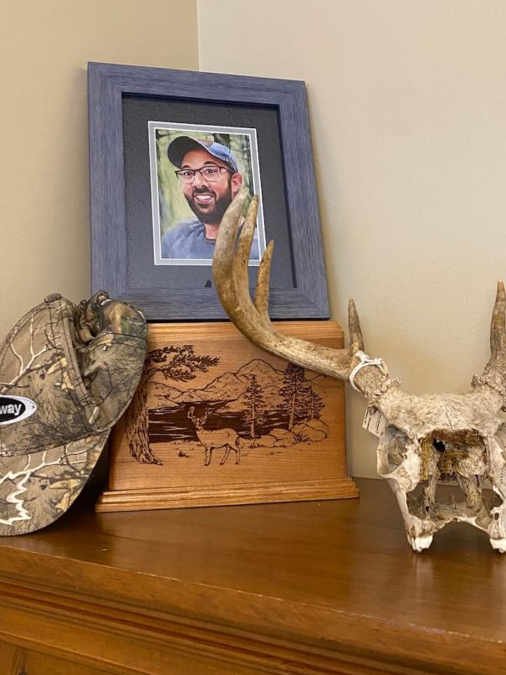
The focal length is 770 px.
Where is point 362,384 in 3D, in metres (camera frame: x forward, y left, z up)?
(0.90, -0.13, -0.05)

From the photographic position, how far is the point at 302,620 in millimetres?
668

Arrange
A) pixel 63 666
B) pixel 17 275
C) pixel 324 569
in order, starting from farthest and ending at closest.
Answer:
pixel 17 275 > pixel 63 666 > pixel 324 569

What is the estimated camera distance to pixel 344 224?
126 cm

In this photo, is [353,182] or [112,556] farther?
[353,182]

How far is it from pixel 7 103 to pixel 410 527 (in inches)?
31.4

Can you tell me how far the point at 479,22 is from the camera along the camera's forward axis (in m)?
1.12

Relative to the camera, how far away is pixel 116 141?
1160mm

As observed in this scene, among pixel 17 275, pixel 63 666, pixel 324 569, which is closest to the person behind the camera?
pixel 324 569

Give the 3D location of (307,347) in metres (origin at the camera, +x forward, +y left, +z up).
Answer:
(0.99, -0.07, -0.01)

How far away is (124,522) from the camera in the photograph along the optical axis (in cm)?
97

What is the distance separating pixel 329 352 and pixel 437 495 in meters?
0.24

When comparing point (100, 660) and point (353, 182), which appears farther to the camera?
point (353, 182)

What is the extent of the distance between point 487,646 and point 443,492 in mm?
465

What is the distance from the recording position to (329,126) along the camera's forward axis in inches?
50.3

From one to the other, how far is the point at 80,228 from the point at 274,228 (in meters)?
0.30

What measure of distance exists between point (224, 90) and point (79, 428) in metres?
0.59

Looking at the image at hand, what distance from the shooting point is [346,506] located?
103cm

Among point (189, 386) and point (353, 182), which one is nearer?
point (189, 386)

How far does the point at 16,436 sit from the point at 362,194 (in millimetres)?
640

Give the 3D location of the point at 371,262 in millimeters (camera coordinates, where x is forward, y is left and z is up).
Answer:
(1229, -191, 120)

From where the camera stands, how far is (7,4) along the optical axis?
1.11 metres

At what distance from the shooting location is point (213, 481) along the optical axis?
1046 mm
